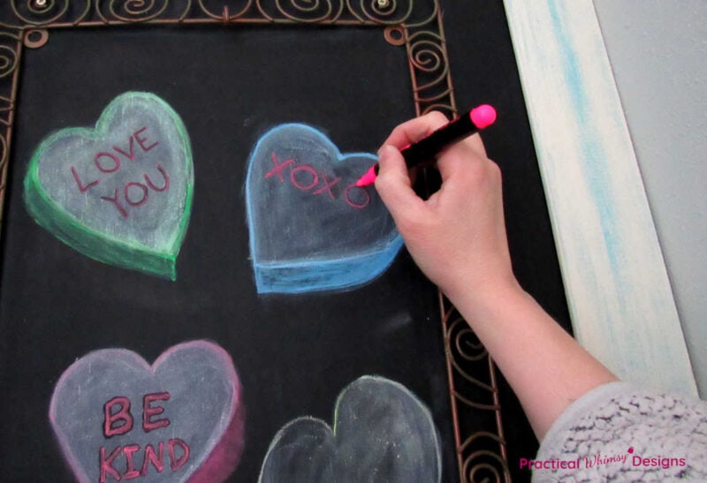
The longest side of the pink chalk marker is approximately 130 mm.
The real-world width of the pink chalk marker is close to 16 mm.
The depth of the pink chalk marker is 653 mm.
